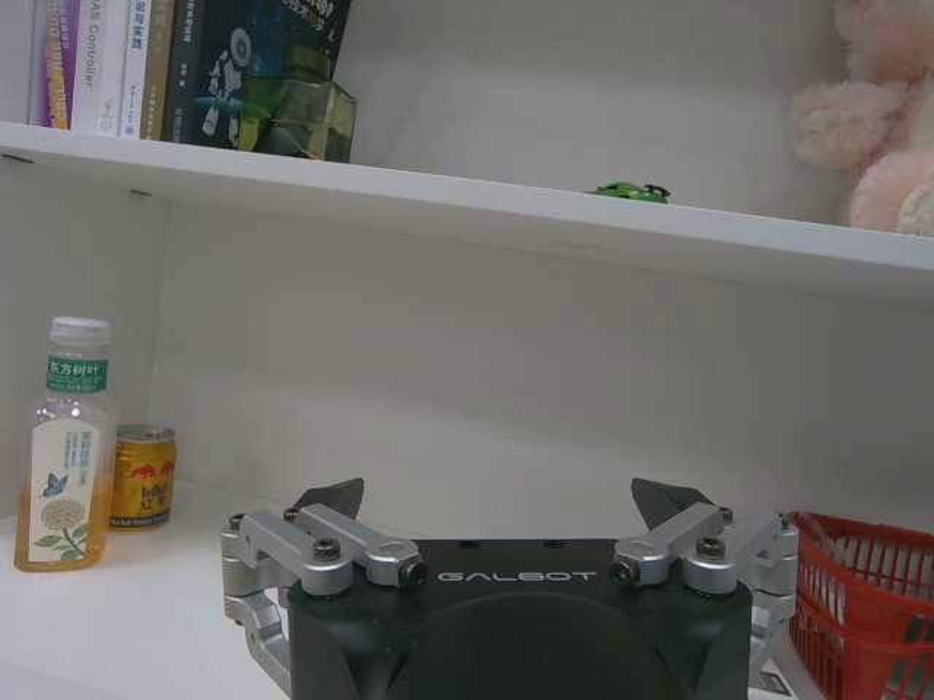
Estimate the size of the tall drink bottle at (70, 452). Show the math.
Actual span ≈ 20.4 cm
Edge pixels: (57, 570), (85, 318)
Apparent span = √((85 − 57)² + (570 − 318)²) = 254 px
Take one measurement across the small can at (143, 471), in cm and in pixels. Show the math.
Actual span ≈ 9.8 cm
Edge pixels: (139, 526), (148, 424)
Apparent span = √((148 − 139)² + (526 − 424)²) = 102 px
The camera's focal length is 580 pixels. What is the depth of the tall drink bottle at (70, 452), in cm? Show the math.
Depth = focal length × actual span ÷ apparent span = 580 × 20.4 ÷ 254 = 46.6 cm
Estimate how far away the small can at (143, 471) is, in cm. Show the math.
Depth = focal length × actual span ÷ apparent span = 580 × 9.8 ÷ 102 = 55.7 cm
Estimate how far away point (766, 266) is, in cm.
40.8
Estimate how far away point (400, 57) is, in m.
0.603
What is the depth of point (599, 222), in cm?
34.9
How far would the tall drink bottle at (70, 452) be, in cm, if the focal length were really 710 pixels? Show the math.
Depth = focal length × actual span ÷ apparent span = 710 × 20.4 ÷ 254 = 57.0 cm
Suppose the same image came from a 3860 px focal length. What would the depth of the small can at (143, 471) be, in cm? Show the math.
Depth = focal length × actual span ÷ apparent span = 3860 × 9.8 ÷ 102 = 370.9 cm
